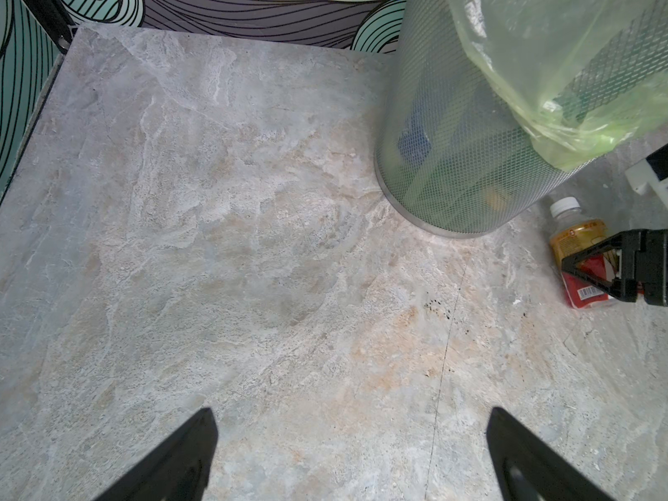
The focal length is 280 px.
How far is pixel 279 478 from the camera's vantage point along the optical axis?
0.810ft

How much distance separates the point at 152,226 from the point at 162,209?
0.02m

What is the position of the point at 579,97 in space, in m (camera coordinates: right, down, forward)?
(0.149, -0.086, 0.163)

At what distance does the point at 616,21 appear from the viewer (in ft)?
0.42

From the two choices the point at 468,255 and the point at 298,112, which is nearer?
the point at 468,255

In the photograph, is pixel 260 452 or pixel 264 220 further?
pixel 264 220

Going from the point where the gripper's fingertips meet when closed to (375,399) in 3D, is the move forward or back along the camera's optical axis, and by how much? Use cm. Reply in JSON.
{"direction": "forward", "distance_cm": 18.5}

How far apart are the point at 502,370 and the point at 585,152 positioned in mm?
219

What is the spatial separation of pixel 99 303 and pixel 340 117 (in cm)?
35.9

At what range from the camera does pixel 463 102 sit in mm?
215

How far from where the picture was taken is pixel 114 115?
1.263ft

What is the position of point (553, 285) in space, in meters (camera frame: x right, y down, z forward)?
(0.284, 0.043, 0.344)

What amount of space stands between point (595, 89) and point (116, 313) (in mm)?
417

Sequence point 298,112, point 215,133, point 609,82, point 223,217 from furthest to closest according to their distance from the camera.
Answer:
point 298,112 > point 215,133 > point 223,217 > point 609,82

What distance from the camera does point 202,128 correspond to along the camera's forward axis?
1.282ft

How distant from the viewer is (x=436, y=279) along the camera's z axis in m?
0.33

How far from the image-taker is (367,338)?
0.985 ft

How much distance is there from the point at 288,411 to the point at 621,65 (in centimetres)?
33.3

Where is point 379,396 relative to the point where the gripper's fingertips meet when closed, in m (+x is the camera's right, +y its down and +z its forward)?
(0.042, 0.085, 0.187)

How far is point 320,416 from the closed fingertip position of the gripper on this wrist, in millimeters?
201

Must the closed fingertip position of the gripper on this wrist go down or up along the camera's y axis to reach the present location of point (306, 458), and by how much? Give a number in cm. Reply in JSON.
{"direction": "down", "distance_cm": 12.4}

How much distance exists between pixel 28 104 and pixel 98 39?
0.419 feet

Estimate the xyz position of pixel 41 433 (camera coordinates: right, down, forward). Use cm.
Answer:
(-24.5, 14.4, 24.8)

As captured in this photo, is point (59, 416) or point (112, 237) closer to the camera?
point (59, 416)

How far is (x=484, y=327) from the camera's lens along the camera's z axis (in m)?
0.32

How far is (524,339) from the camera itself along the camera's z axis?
313mm

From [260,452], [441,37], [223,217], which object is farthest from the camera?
[223,217]
